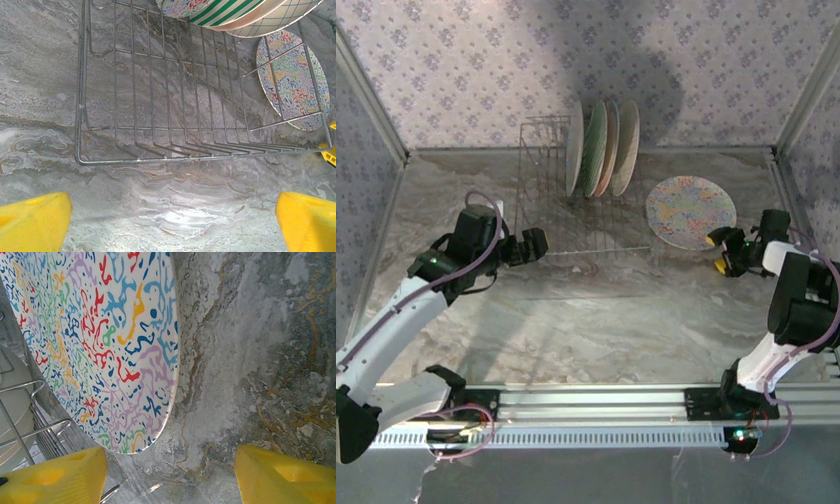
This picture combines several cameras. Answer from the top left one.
### Based on the wrist camera, what up or down move of the end effector aligns it with the green-white striped plate at (225, 11)?
9.5 centimetres up

### The green-white striped plate at (225, 11), left or right of the fingertips, and how much?
7.7 centimetres to the right

### Approach-axis distance from fingertips to the green-white striped plate at (225, 11), please.
27.9 centimetres

